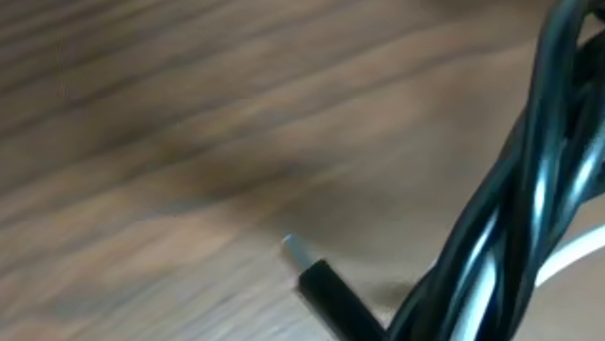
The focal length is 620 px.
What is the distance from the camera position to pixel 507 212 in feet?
0.259

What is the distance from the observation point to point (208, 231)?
218 millimetres

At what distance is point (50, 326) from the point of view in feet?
0.682

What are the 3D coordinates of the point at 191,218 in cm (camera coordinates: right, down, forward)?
(-3.6, 1.6, 21.7)

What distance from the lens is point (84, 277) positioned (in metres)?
0.211

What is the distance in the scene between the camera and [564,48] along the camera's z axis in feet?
0.268

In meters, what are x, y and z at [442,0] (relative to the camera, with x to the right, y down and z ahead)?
(0.055, -0.066, 0.239)

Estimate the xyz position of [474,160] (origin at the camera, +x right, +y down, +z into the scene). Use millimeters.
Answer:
(67, -4, 234)

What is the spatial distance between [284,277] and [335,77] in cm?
7.4

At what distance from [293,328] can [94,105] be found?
9.8 centimetres

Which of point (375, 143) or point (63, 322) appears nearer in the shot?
point (63, 322)

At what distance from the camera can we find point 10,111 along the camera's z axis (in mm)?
214

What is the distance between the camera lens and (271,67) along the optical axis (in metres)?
0.227

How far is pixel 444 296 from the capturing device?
7.9 cm

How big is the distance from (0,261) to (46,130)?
43mm

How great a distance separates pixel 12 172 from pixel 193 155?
0.175 feet

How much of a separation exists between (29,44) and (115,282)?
8.0 centimetres

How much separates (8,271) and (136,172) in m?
0.047

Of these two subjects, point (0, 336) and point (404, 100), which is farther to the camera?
point (404, 100)

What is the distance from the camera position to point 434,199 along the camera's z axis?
230mm

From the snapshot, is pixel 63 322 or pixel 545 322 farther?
pixel 545 322
